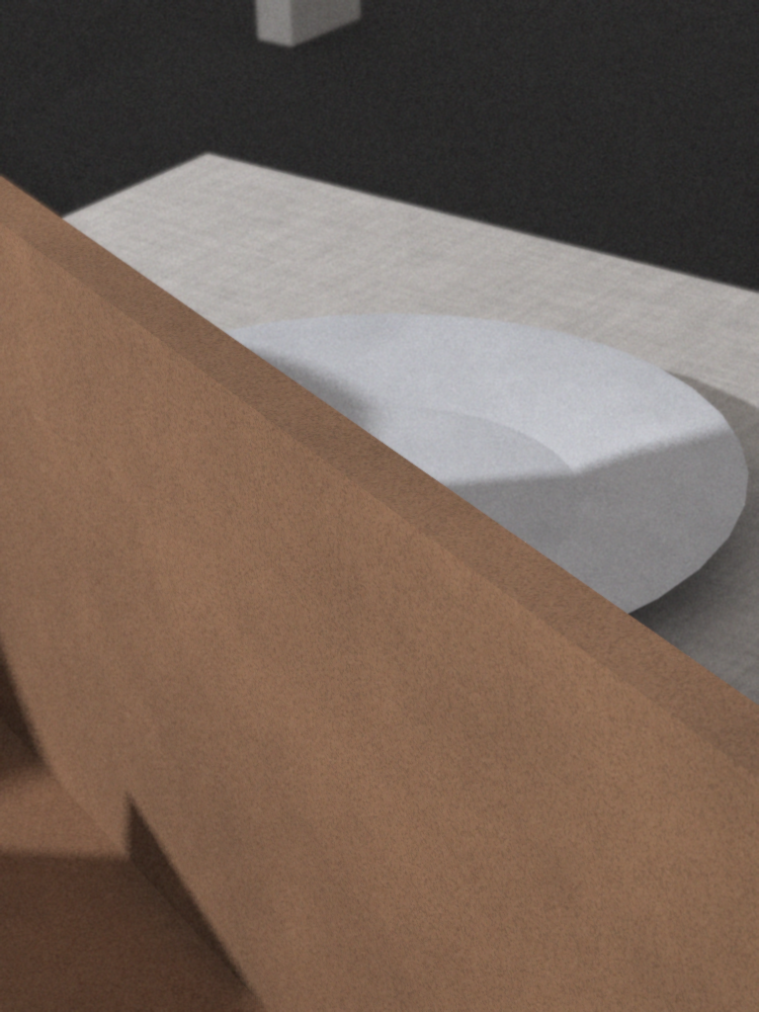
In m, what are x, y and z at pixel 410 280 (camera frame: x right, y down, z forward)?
(0.012, -0.090, 1.004)

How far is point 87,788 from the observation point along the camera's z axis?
677 millimetres

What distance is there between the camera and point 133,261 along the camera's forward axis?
1.032 metres

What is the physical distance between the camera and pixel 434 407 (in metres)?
0.892

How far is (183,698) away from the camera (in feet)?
1.959

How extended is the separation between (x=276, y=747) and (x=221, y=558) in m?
0.043

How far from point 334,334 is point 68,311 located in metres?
0.341

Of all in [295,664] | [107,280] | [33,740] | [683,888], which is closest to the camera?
[683,888]

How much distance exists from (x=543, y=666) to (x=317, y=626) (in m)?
0.088

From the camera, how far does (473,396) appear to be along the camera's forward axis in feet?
2.927

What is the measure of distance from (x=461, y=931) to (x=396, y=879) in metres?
0.024

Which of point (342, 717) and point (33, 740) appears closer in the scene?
point (342, 717)

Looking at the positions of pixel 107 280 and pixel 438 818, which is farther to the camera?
pixel 107 280

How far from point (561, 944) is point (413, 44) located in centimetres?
322.7

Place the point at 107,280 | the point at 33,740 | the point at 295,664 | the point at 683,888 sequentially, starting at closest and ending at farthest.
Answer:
1. the point at 683,888
2. the point at 295,664
3. the point at 107,280
4. the point at 33,740

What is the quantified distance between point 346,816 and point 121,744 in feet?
0.409

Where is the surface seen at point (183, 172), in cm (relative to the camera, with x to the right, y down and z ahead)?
(-8.7, -14.8, 112.1)

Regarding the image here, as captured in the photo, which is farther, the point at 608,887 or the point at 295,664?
the point at 295,664

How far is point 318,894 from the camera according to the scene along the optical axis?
55.9cm

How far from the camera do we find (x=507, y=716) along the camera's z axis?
45.9cm

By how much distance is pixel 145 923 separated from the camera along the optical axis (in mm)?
639

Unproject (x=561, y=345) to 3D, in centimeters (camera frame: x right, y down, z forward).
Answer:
(6.5, -5.8, 90.8)

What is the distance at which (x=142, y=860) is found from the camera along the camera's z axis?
0.655 metres
